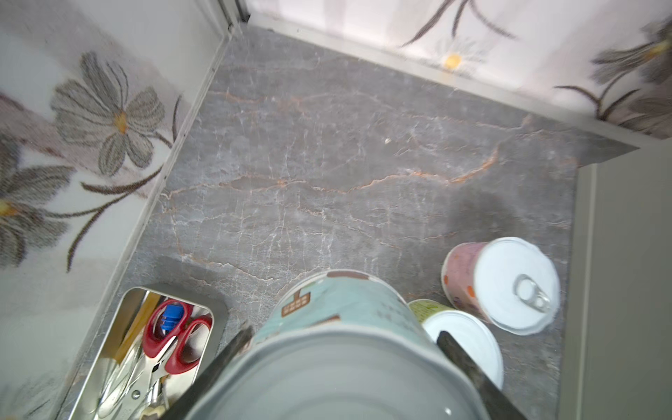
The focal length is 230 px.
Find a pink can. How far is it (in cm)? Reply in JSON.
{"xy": [500, 282], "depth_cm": 20.1}
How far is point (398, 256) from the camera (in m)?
0.26
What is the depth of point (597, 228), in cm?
25.3
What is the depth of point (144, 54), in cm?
24.8
